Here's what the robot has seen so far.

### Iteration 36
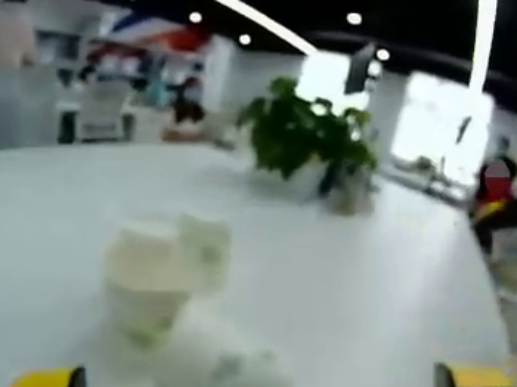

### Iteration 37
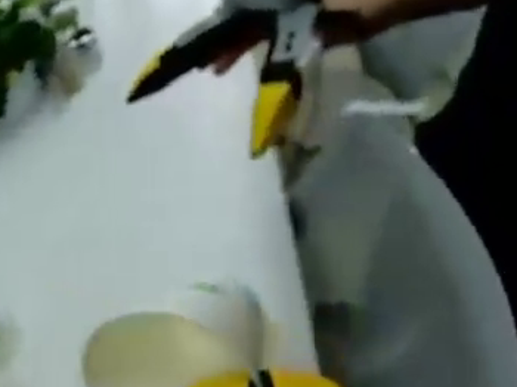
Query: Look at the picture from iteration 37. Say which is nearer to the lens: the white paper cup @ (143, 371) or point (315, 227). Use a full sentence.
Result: Between the white paper cup @ (143, 371) and point (315, 227), the one that comes first in depth is the white paper cup @ (143, 371).
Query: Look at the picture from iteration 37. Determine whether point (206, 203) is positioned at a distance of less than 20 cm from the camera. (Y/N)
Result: N
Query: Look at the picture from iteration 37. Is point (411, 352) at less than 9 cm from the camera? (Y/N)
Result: N
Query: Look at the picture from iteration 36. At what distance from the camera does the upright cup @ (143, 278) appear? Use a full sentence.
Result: The photo places the upright cup @ (143, 278) at a depth of 19.2 cm.
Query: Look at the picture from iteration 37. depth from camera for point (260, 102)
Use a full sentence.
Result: In camera coordinates, point (260, 102) has a depth of 18.7 cm.
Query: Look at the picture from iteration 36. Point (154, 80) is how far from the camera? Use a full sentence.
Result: Relative to the camera, point (154, 80) sits at a depth of 363.4 cm.
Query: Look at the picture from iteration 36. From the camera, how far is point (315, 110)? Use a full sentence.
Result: Point (315, 110) is at a depth of 75.7 cm.
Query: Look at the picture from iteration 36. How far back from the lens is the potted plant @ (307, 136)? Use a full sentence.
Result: In camera coordinates, the potted plant @ (307, 136) has a depth of 74.8 cm.
